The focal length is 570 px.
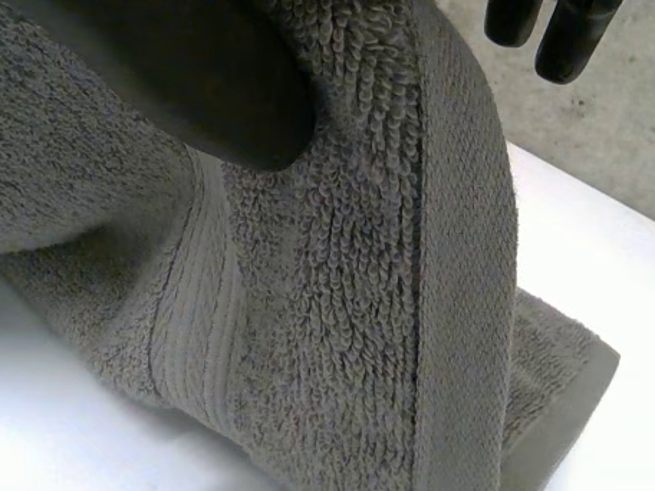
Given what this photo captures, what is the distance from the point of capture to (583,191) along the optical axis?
0.61m

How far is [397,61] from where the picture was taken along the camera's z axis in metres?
0.10

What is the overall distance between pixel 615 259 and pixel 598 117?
0.628ft

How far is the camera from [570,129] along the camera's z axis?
636mm

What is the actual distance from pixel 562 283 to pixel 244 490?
0.31 meters

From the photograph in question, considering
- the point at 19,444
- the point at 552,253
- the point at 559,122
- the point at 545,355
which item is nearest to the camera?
the point at 19,444

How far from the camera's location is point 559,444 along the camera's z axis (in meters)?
0.28

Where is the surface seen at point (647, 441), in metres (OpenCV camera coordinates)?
(0.194, 0.119, 0.346)

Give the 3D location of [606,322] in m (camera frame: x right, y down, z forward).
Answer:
(0.213, 0.058, 0.432)

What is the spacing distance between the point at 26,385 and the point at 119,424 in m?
0.05

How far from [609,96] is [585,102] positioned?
2.6 centimetres

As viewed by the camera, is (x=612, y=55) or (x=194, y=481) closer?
(x=194, y=481)

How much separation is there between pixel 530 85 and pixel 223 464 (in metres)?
0.56

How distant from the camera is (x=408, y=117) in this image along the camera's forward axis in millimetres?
106

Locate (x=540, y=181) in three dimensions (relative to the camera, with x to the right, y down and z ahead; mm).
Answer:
(229, -69, 600)

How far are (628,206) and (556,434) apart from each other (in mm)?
418

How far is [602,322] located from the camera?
430 mm

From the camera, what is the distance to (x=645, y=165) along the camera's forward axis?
59.8 cm

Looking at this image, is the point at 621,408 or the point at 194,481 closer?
the point at 194,481

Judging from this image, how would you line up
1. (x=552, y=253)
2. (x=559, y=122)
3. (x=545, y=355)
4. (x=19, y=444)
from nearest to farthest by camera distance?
(x=19, y=444) → (x=545, y=355) → (x=552, y=253) → (x=559, y=122)

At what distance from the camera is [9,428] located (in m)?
0.25

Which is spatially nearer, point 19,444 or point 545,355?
point 19,444

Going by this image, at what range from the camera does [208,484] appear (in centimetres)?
25.5
